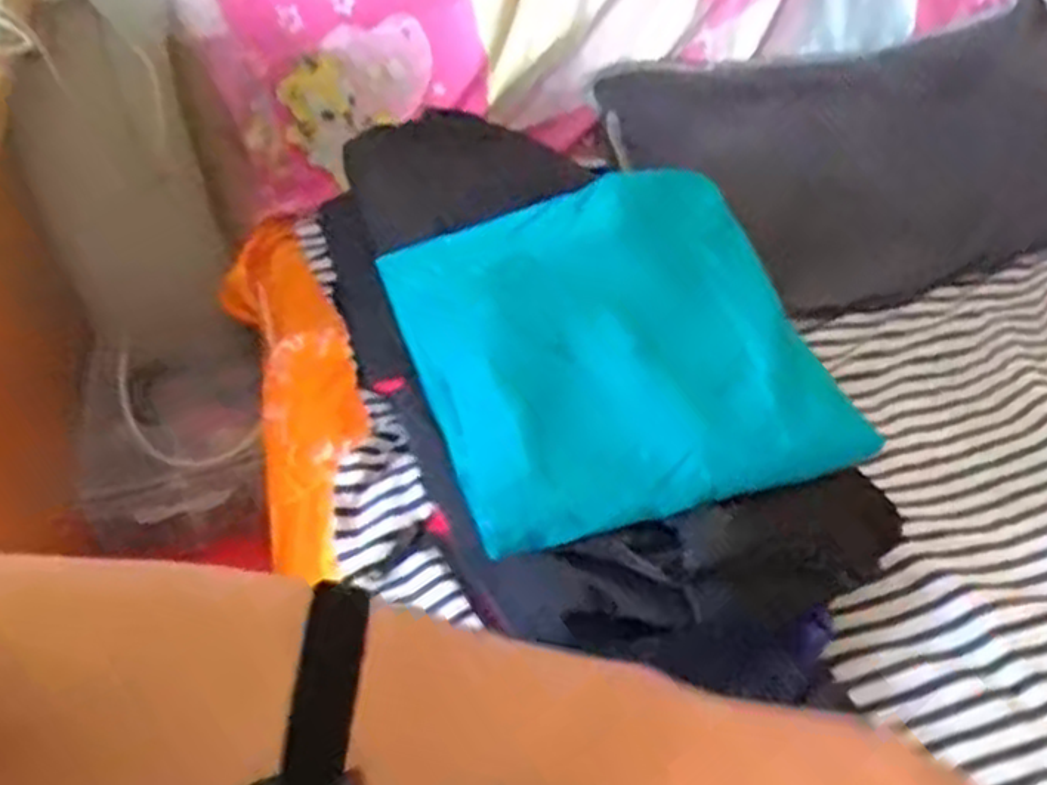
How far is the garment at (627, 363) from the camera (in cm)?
70.4
